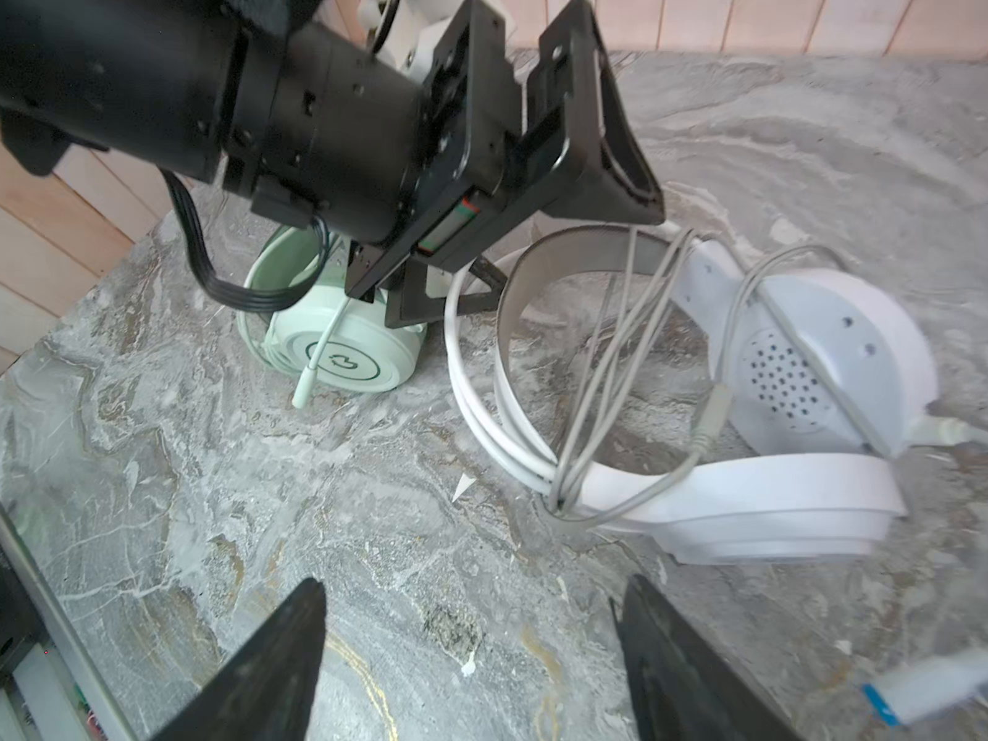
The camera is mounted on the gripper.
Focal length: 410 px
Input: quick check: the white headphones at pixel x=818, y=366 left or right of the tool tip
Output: Right.
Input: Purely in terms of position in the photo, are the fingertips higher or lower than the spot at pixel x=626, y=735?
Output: Higher.
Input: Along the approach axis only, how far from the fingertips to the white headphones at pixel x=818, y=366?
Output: Roughly 9.7 centimeters.
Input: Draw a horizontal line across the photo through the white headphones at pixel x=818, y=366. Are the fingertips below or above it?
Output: Below.
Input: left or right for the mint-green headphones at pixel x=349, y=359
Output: Left.
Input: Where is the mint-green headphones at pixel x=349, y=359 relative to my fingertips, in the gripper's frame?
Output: 8.0 centimeters to the left; 3.9 centimeters down; 19.4 centimeters forward.
